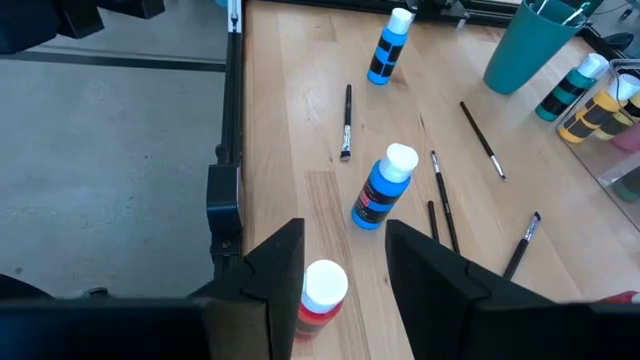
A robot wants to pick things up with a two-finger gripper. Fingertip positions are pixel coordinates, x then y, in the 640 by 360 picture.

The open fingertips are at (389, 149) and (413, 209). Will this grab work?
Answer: Yes

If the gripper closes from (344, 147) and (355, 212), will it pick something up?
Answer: No

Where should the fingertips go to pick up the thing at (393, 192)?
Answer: [[360, 163], [416, 195]]

